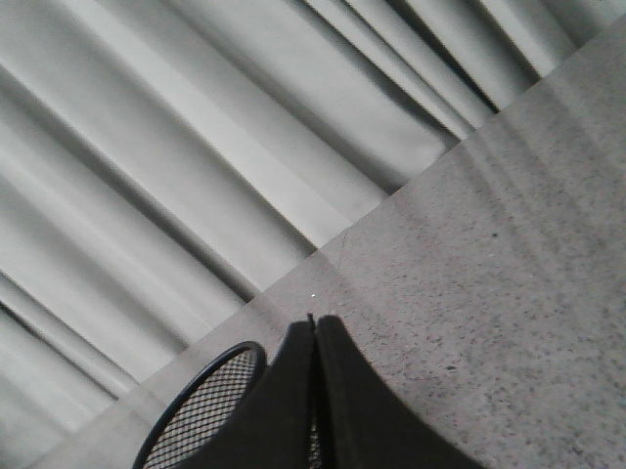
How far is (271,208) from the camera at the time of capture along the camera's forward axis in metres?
0.718

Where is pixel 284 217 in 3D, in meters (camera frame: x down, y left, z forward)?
(-0.011, 0.049, 0.721)

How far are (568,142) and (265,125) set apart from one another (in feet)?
1.191

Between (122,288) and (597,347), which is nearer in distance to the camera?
(597,347)

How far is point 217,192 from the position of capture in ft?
2.263

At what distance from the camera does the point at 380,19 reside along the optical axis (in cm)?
57.4

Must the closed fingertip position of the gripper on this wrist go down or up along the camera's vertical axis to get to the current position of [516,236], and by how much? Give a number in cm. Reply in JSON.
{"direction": "up", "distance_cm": 2.3}

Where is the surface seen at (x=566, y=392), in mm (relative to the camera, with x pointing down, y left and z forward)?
(75, -111, 214)

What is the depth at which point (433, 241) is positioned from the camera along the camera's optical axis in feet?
1.415

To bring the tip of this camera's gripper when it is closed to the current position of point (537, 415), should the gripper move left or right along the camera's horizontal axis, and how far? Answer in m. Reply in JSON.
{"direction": "right", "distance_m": 0.098}

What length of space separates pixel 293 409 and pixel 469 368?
223 mm

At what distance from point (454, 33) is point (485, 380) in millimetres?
460

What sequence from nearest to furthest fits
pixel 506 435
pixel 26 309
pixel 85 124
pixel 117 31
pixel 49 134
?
pixel 506 435 < pixel 117 31 < pixel 85 124 < pixel 49 134 < pixel 26 309

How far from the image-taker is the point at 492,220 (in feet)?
1.253

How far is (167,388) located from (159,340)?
0.133 meters

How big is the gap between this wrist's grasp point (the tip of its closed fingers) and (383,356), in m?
0.243

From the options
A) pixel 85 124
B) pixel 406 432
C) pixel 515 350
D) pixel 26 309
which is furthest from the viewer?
pixel 26 309

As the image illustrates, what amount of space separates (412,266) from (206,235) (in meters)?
0.376

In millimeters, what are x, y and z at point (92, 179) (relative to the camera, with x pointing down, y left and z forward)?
(-67, 332, 713)

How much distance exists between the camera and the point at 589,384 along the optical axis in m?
0.209

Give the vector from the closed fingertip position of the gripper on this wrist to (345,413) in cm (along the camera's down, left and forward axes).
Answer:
(-0.3, -0.4, -4.4)

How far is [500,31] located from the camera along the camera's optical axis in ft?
1.946

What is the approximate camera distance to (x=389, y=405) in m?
0.076

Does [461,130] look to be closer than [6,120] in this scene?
Yes

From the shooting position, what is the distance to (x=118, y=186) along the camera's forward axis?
72.8cm

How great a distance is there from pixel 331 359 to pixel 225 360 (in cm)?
20.3

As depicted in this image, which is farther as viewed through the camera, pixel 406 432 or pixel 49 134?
pixel 49 134
